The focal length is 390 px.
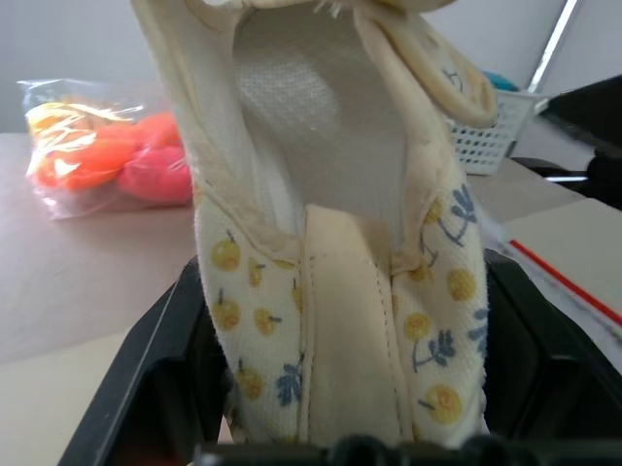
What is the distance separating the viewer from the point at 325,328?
0.06 meters

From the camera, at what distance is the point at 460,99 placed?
2.75 inches

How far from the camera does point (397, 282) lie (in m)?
0.07

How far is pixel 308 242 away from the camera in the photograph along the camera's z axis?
0.07 metres

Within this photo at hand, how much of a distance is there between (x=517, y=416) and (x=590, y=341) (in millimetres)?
17

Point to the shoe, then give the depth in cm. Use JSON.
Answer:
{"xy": [331, 291], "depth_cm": 6.4}

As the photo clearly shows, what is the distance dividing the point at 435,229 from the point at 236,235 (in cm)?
3.1

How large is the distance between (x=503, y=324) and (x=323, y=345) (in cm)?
3.2

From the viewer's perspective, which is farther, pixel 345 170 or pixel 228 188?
pixel 345 170

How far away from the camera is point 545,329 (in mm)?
61

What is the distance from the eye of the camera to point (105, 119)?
352 millimetres

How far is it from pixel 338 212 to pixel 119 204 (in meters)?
0.32

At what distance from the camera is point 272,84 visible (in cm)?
9.6

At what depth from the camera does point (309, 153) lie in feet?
0.33

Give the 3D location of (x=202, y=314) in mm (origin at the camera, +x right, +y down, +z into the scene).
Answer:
(-18, 13, 63)

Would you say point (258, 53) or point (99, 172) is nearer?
point (258, 53)

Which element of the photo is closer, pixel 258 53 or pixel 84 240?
pixel 258 53

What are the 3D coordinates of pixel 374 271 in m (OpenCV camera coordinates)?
(0.011, 0.006, 0.065)
